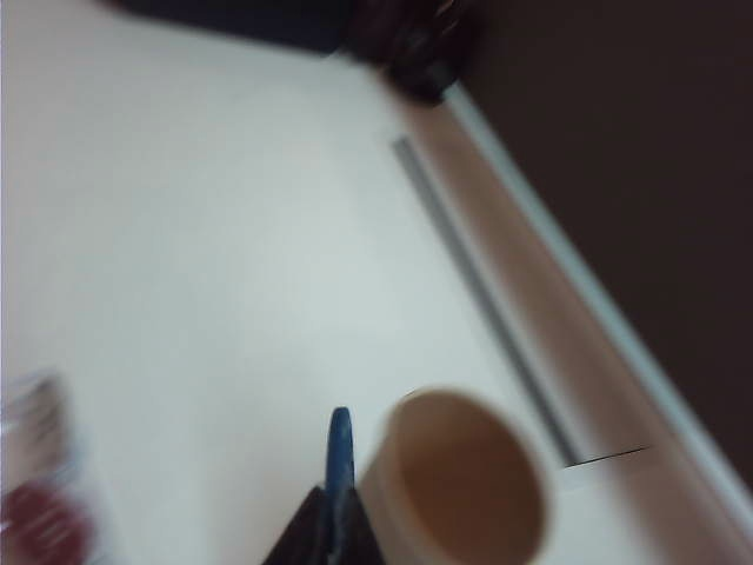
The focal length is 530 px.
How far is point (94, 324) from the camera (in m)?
0.285
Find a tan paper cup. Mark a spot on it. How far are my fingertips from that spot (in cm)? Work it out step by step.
Where the fingertips would meet: at (333, 489), depth ~ 9.6 cm
Tan paper cup: at (451, 489), depth ~ 25.4 cm
Forward = object depth - fingertip depth = 25.4 - 9.6 = 15.8 cm
Right of the fingertips ~ 4.1 cm
Down from the fingertips ~ 6.1 cm
Total distance = sqrt(forward**2 + right**2 + down**2) = sqrt(15.8**2 + 4.1**2 + 6.1**2) = 17.4 cm
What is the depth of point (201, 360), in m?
0.298
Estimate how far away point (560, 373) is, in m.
0.426
